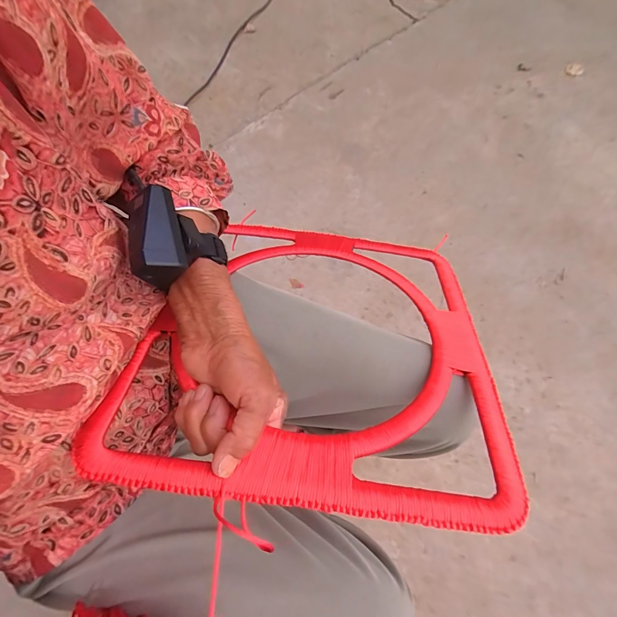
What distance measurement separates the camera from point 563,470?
0.68 metres

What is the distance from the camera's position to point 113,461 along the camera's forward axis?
24.0 centimetres

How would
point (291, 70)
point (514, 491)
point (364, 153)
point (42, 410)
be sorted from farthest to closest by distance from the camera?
point (291, 70)
point (364, 153)
point (514, 491)
point (42, 410)

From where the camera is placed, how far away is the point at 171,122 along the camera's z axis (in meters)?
0.28

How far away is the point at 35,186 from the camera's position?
195 mm

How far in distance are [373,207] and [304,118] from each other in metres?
0.42

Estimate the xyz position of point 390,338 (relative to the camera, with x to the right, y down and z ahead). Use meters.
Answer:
(0.084, 0.031, 0.347)

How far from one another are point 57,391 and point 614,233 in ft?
3.90

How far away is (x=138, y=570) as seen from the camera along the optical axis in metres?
0.27

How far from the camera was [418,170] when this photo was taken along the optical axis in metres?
0.98

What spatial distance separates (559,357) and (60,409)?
2.981 ft

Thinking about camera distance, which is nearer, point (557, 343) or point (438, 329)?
point (438, 329)

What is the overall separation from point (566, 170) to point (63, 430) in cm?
124.5

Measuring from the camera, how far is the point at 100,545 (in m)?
0.28

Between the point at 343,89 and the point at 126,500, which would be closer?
the point at 126,500

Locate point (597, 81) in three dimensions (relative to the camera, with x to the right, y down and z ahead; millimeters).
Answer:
(929, -731, 1089)

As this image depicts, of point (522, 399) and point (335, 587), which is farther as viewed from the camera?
point (522, 399)

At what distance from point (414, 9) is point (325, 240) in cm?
153.0

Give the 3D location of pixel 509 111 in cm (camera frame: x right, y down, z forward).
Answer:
(62.6, -61.3, 105.5)

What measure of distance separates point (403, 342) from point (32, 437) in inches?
12.05

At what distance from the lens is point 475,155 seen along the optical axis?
0.98 m

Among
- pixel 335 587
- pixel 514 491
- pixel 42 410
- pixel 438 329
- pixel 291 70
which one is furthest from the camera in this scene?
pixel 291 70

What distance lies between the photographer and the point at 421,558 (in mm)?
638
